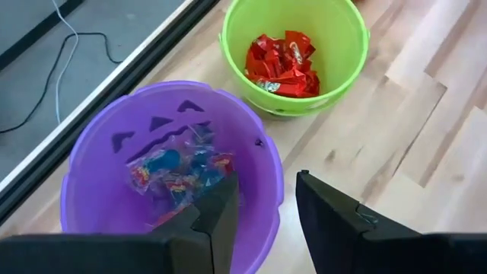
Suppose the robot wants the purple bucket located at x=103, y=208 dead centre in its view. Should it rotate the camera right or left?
left
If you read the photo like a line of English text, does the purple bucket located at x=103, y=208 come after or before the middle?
before
